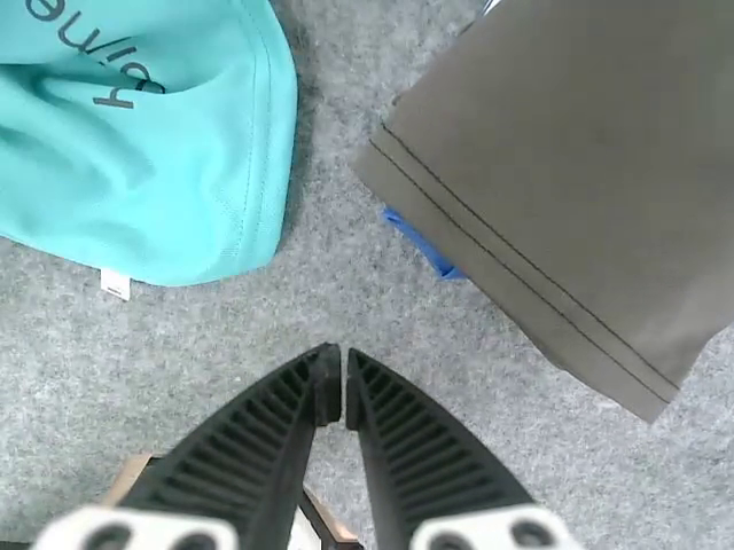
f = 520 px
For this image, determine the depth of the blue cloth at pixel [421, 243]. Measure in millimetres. Looks like 198 mm.
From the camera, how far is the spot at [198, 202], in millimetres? It's roughly 211 mm from the lens.
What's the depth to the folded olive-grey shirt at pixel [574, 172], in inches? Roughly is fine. Around 7 in.
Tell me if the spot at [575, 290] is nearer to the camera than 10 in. yes
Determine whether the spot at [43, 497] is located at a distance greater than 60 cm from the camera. no
